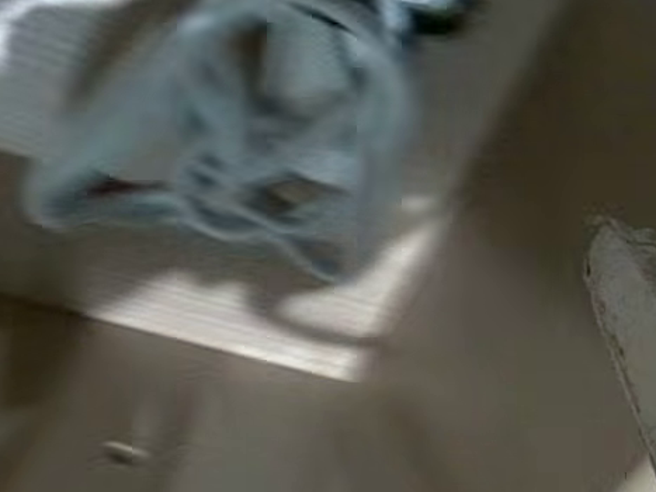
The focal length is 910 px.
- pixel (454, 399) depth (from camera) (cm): 26.3
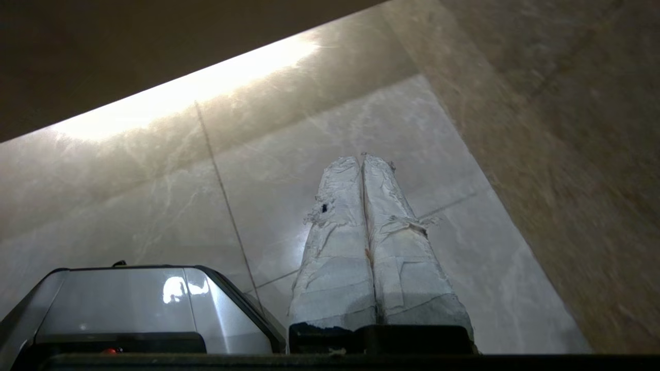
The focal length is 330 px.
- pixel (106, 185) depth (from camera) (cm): 82.9
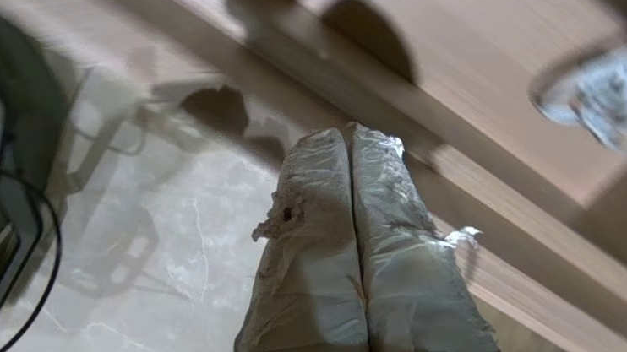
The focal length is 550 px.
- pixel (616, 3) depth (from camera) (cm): 45.9
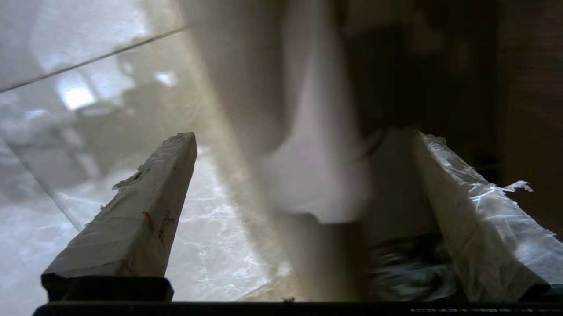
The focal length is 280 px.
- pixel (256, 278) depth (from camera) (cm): 68.6
